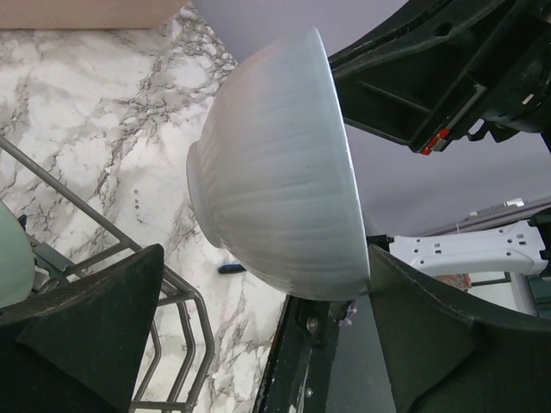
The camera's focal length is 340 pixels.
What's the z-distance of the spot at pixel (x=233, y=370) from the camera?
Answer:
41.3 centimeters.
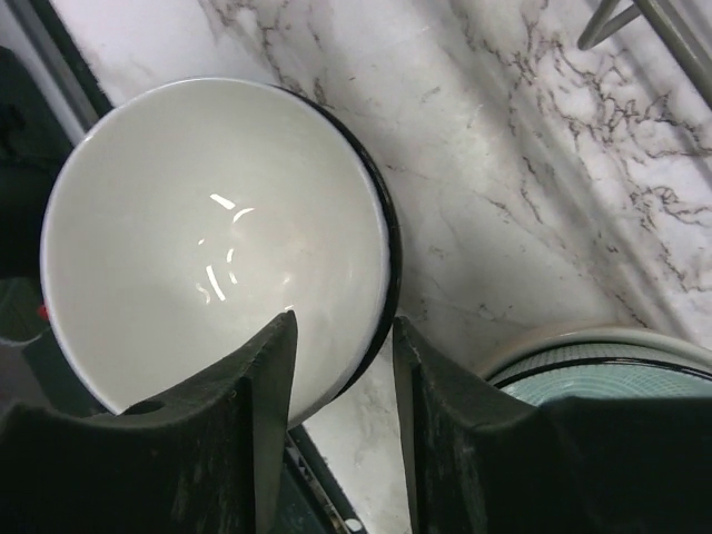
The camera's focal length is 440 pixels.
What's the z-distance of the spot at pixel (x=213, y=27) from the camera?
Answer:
21.8 centimeters.
